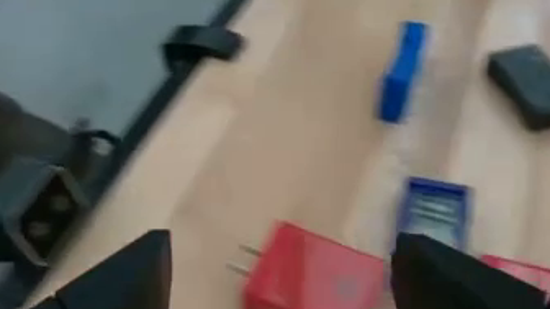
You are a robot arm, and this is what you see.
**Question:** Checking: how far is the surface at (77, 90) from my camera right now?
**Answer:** 1.65 m.

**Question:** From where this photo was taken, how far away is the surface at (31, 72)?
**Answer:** 1.72 m.

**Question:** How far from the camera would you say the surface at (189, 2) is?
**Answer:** 1.95 m.

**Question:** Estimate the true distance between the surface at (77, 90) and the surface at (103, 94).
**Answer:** 0.09 m.

